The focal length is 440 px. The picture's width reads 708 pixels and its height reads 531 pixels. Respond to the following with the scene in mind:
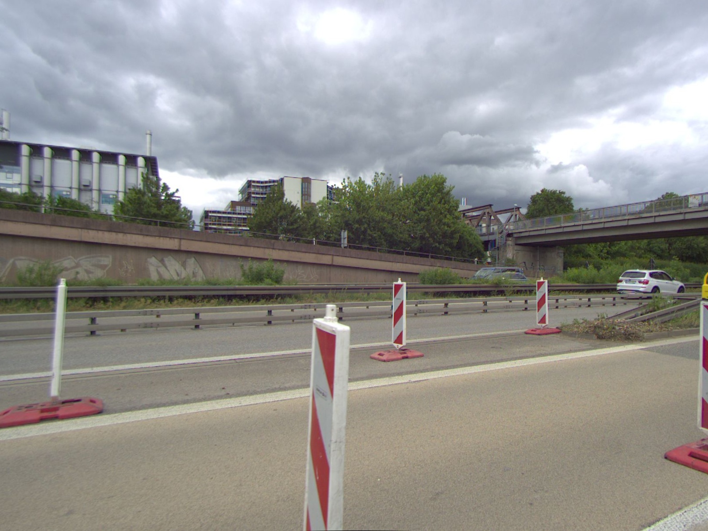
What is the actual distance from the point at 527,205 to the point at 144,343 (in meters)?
69.1

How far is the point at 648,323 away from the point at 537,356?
4.67 metres

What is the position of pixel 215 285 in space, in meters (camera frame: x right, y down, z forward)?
(-4.83, 0.66, 15.31)

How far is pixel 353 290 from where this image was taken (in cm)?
1863

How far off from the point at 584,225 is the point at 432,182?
696 inches

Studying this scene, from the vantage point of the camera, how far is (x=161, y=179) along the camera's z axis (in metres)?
37.6

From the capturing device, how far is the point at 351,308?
15.0 metres

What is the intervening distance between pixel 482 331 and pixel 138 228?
21.3m

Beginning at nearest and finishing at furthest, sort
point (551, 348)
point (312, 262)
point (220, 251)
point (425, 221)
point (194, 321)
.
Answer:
1. point (551, 348)
2. point (194, 321)
3. point (220, 251)
4. point (312, 262)
5. point (425, 221)

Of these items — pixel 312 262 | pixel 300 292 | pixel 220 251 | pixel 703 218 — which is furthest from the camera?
pixel 703 218

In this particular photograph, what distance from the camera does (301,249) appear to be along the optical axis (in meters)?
29.6

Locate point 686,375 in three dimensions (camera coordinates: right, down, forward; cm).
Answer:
(484, 153, 624)

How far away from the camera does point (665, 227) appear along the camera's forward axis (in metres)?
42.2

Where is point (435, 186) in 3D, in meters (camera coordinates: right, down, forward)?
(10.41, -9.69, 55.77)

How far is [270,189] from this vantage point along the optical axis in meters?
42.0

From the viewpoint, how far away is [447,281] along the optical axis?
20.5 metres

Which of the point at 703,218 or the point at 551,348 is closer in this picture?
the point at 551,348

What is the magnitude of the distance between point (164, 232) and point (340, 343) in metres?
20.2

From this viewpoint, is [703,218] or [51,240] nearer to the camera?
[51,240]

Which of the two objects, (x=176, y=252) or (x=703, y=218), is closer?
(x=176, y=252)

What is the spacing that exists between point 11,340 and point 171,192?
3083 centimetres

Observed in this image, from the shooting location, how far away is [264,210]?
131ft

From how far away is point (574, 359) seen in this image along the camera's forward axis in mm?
7106
